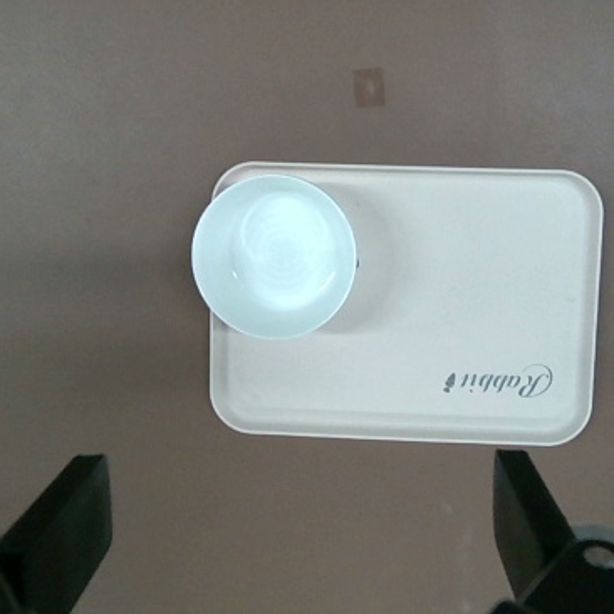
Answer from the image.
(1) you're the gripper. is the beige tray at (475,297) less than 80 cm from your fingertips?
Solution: Yes
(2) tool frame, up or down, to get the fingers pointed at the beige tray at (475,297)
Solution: Down
